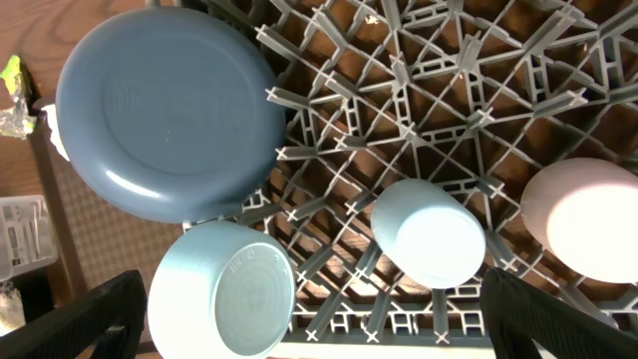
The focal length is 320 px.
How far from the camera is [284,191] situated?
36.4cm

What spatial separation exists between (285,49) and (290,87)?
51 mm

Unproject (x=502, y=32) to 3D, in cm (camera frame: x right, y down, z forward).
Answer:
(16.1, -12.5, 27.6)

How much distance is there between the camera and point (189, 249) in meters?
0.239

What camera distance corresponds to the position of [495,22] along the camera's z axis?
0.280 m

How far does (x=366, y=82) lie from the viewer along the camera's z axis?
0.331 m

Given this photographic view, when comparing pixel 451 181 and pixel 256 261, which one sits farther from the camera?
pixel 451 181

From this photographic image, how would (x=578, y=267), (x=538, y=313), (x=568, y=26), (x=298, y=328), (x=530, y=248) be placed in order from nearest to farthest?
(x=538, y=313)
(x=578, y=267)
(x=568, y=26)
(x=530, y=248)
(x=298, y=328)

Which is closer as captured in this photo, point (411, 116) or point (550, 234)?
point (550, 234)

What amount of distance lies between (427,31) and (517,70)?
0.088 meters

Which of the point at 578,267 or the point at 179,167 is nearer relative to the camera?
the point at 578,267

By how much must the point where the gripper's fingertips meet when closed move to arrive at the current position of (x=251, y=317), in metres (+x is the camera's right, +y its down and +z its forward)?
(-0.047, 0.068, 0.144)

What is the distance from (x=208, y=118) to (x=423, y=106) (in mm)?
201

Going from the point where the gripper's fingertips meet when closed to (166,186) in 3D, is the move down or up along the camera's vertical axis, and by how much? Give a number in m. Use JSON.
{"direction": "up", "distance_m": 0.027}

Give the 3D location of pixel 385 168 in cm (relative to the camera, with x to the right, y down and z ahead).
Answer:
(7.1, -1.0, 33.4)

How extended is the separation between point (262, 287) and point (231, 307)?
0.094 ft

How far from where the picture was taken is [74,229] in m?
0.495

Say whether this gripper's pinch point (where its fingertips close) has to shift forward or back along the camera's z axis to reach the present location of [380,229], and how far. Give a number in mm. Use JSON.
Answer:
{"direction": "forward", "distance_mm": 156}

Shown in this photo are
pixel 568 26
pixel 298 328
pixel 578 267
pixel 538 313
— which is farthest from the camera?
pixel 298 328

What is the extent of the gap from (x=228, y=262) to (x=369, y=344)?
7.60 inches

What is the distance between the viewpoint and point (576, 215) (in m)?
0.182

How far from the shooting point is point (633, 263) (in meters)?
0.174

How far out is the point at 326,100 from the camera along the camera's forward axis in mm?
340

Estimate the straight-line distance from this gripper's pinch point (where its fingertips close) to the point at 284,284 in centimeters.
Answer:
17.8

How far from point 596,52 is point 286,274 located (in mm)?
310

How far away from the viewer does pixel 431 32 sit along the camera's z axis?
307 millimetres

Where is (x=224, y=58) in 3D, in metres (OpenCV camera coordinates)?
(-0.080, -0.105, 0.283)
